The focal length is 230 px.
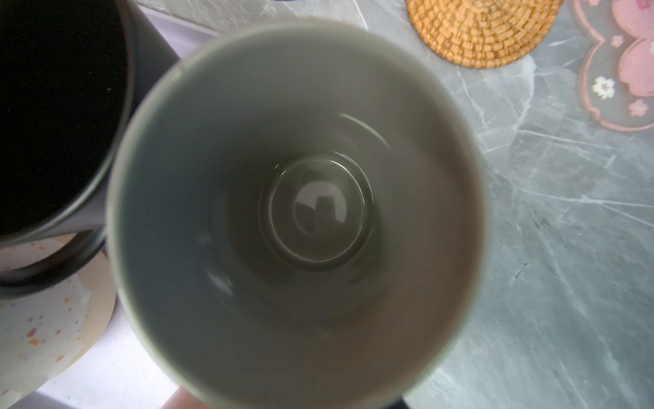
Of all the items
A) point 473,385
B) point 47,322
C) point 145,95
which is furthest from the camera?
point 473,385

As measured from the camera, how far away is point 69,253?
0.116 metres

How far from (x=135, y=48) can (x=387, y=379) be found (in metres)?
0.102

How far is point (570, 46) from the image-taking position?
163mm

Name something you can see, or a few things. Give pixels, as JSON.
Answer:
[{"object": "grey cup", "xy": [300, 212]}]

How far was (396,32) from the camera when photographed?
0.547 feet

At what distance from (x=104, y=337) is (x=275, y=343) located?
17.1 centimetres

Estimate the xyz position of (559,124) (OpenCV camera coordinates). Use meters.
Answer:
(0.169, -0.048, 0.161)

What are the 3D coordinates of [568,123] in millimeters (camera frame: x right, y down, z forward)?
(175, -48, 161)

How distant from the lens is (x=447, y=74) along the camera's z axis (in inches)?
6.49

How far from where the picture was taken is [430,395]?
158mm

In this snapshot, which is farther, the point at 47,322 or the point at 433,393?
the point at 433,393

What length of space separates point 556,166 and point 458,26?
11.4cm

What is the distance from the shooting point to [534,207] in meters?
0.160

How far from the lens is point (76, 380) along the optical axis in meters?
0.163

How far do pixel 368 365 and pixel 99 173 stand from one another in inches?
3.38

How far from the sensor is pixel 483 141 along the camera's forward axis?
0.533 feet

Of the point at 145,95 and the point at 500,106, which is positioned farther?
the point at 500,106
